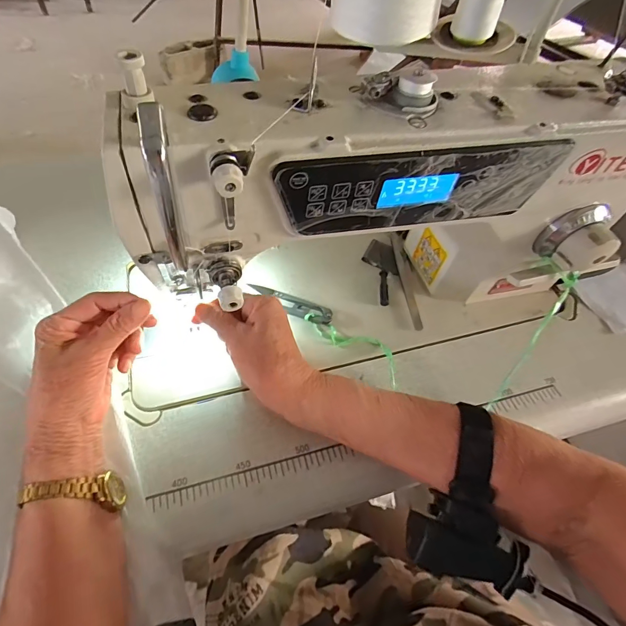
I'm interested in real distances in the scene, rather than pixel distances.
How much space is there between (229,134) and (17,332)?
25.2 cm

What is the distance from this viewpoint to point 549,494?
10.70 inches

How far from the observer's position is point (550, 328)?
16.45 inches

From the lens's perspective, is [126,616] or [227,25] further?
[227,25]

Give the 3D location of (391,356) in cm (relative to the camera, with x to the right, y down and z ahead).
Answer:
(7.4, 4.0, 38.2)

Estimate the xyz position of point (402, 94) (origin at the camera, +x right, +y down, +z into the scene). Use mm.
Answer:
(58, -144, 242)

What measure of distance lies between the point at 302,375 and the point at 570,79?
28.8 centimetres

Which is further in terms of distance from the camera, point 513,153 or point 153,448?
point 153,448

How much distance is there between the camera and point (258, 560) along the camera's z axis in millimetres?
450

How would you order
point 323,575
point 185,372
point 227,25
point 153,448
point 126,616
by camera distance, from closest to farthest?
point 126,616 < point 153,448 < point 185,372 < point 323,575 < point 227,25

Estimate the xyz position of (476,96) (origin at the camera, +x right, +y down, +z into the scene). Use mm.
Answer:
(113, -152, 260)

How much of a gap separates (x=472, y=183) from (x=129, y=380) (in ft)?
1.067

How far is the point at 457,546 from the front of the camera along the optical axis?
28.2cm

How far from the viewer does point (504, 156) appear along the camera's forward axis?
25.6 centimetres

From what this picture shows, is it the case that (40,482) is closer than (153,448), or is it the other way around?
(40,482)

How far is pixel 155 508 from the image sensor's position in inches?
11.61

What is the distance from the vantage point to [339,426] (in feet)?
0.967

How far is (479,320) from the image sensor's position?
1.423 feet

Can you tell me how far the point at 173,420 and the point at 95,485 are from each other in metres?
0.076

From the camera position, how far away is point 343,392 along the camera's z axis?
299 millimetres

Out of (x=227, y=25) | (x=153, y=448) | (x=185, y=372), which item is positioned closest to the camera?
(x=153, y=448)

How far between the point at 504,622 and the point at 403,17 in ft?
2.336

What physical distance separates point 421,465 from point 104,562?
220mm
